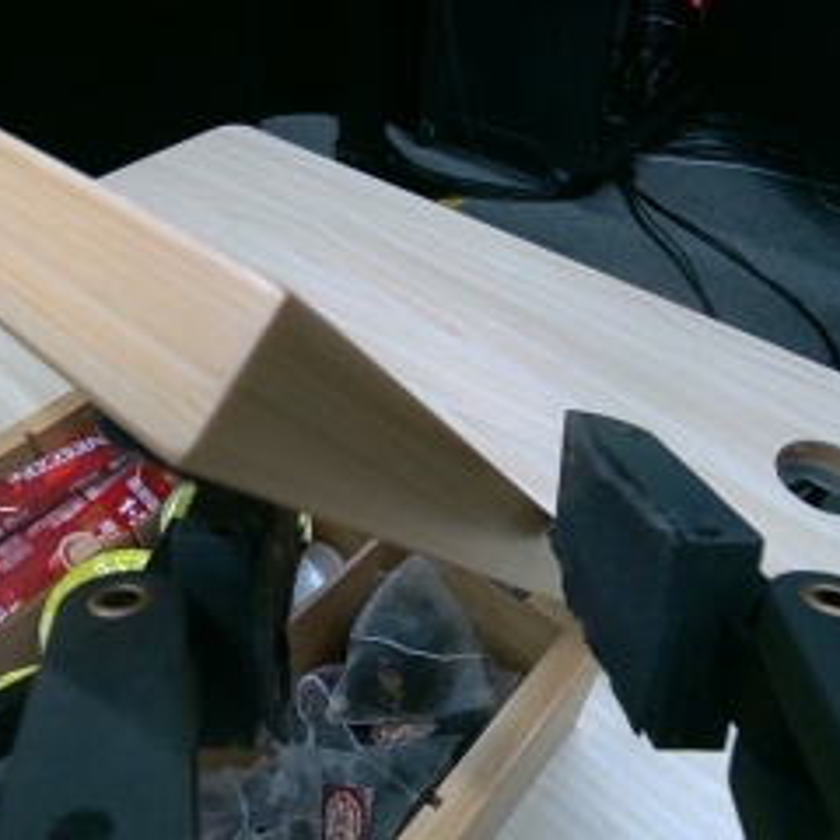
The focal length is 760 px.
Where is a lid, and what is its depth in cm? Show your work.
Position in the image: (148, 316)
Edge pixels: (48, 363), (143, 211)
Size in the image = sqrt((143 - 48)^2 + (363 - 211)^2) = 179 px
True size: about 1.3 cm
Distance = focal length * true size / size in the image = 760 * 1.3 / 179 = 5.5 cm
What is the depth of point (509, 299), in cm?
48.9
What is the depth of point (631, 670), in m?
0.078
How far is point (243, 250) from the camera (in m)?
0.534
